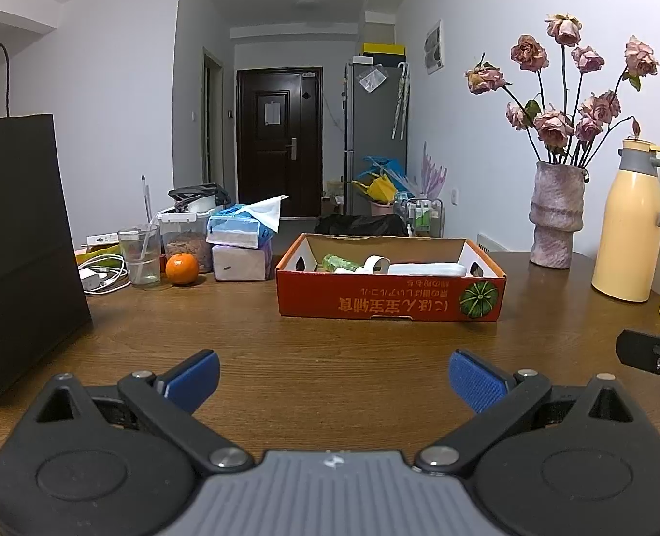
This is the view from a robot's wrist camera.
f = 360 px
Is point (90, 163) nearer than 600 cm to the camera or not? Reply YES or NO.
YES
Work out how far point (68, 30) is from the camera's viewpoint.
Approximately 210 cm
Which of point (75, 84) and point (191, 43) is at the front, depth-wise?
Point (75, 84)
